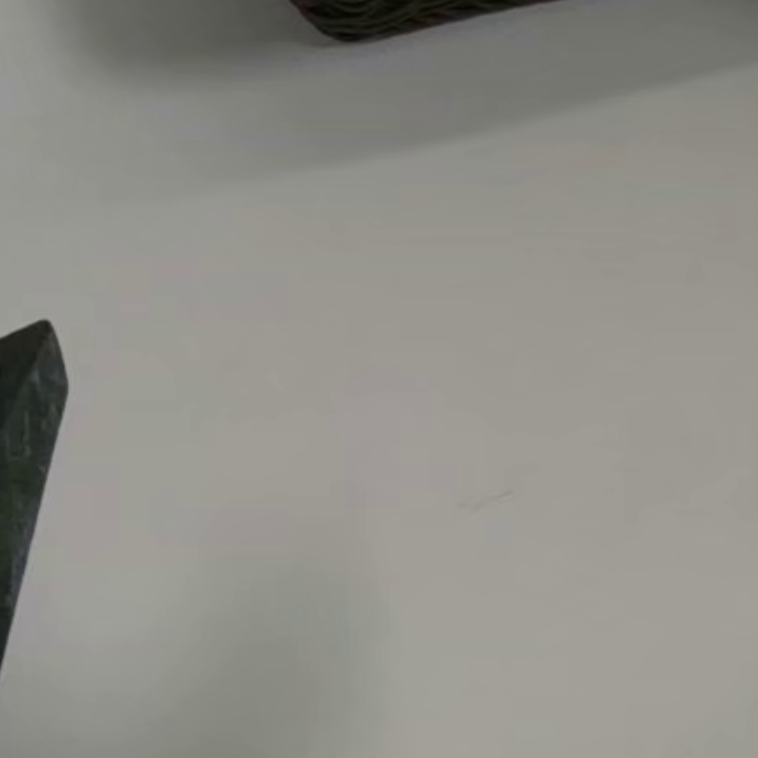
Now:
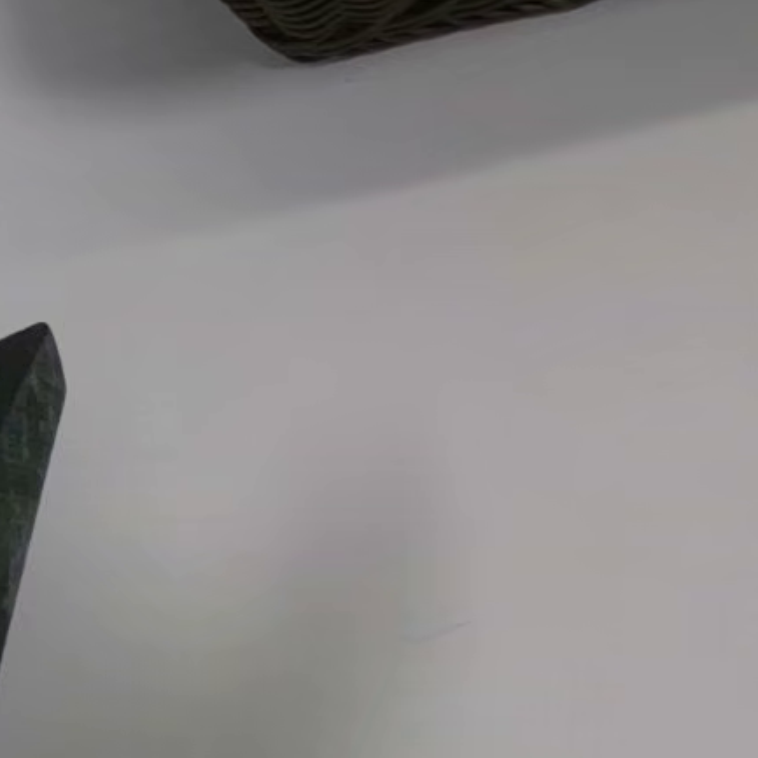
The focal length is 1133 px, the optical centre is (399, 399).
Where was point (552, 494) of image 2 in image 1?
[589, 384]
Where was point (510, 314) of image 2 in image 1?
[542, 239]
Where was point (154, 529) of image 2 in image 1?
[233, 427]
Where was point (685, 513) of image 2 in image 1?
[706, 395]
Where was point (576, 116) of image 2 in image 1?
[589, 79]
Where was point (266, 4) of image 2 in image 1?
out of view
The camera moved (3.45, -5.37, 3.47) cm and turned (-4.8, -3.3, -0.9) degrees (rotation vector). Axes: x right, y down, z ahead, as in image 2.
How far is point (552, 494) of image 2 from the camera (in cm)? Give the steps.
Same point in image 1: (589, 384)
Lens distortion: small
With the camera's turn undone = (589, 384) rotated by (4.8, 3.3, 0.9) degrees = (659, 292)
Parallax in y = 292 - 494 = -202 px
Pixels from centre = 292 - 399 = -107 px
Depth = (focal length * move down - pixels from centre * move ahead) / parallax = (1133 * (-5.37) - (-107) * 3.47) / (-202) = (-6084.21 - (-371.29)) / (-202) = -5712.92 / (-202) = 28.3 cm
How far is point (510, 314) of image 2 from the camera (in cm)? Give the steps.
Same point in image 1: (542, 239)
Lens distortion: small
With the camera's turn undone = (542, 239) rotated by (4.8, 3.3, 0.9) degrees = (615, 142)
Parallax in y = 142 - 314 = -172 px
Pixels from centre = 142 - 399 = -257 px
Depth = (focal length * move down - pixels from centre * move ahead) / parallax = (1133 * (-5.37) - (-257) * 3.47) / (-172) = (-6084.21 - (-891.79)) / (-172) = -5192.42 / (-172) = 30.2 cm
